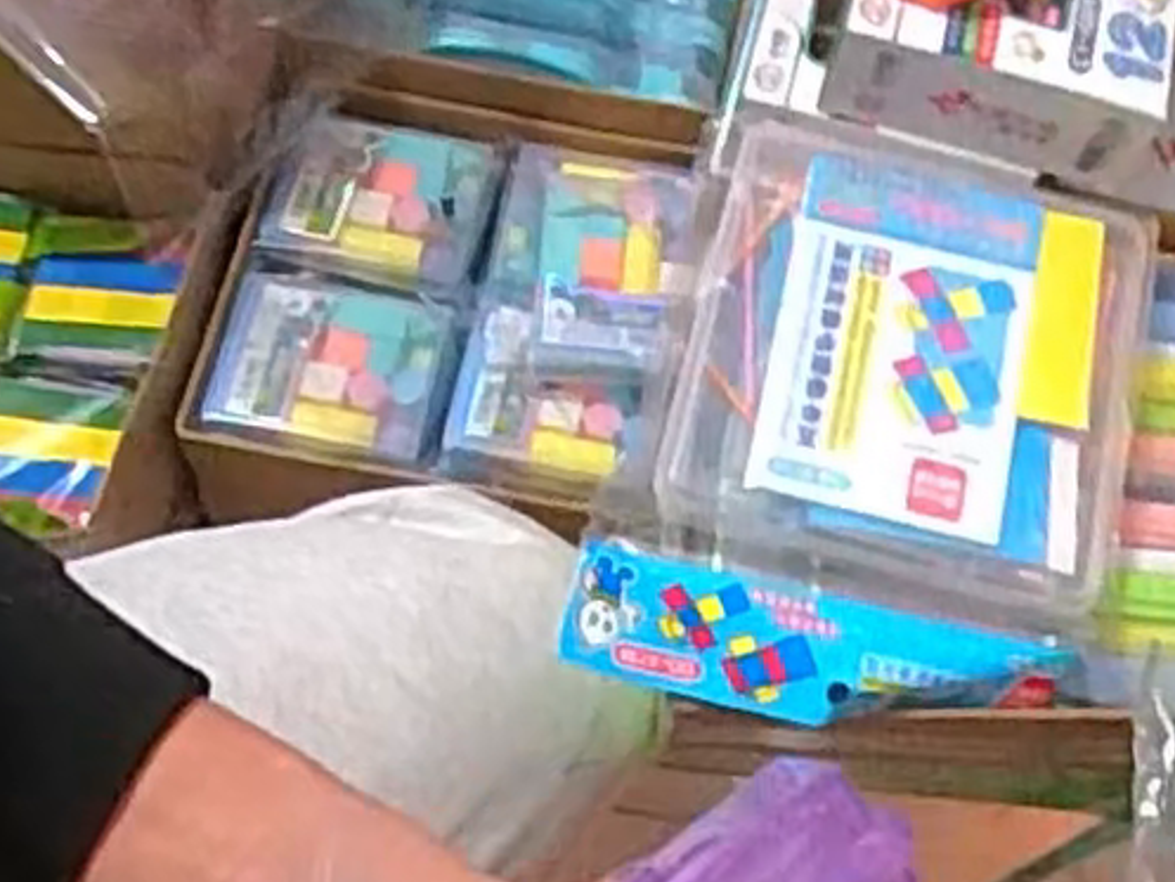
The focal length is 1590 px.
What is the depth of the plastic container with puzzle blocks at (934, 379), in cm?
52.3
